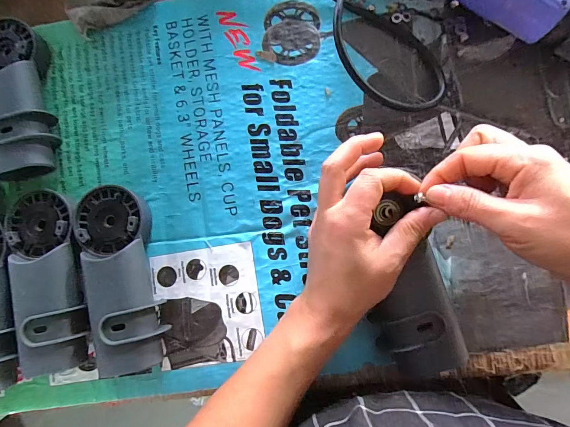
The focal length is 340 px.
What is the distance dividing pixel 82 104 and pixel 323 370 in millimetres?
349

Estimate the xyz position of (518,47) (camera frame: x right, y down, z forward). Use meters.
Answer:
(0.213, -0.153, 0.332)

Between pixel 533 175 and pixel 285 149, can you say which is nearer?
pixel 533 175

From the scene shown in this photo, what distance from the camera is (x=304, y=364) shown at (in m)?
0.25

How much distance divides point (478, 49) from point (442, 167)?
0.16 meters

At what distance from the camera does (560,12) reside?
0.989 feet

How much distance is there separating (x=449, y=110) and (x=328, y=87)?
0.374ft

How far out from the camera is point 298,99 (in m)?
0.33

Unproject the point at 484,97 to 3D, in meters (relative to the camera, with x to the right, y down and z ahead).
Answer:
(0.183, -0.107, 0.332)

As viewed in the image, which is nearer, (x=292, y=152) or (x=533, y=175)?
(x=533, y=175)

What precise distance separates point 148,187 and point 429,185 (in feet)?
0.81

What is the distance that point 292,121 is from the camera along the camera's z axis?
0.33m

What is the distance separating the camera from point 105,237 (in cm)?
29.5

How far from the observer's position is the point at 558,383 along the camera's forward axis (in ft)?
1.68

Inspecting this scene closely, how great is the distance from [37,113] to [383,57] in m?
0.34

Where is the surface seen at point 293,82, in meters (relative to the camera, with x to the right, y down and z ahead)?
(0.006, -0.128, 0.329)

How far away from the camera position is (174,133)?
32.2 cm

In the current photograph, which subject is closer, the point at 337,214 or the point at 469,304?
the point at 337,214

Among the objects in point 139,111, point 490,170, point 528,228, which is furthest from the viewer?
point 139,111

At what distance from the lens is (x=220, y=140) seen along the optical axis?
1.059ft

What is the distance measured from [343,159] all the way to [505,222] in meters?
0.11

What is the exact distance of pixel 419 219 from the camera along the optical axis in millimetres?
252

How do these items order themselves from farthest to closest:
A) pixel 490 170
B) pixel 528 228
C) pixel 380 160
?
pixel 380 160 → pixel 490 170 → pixel 528 228
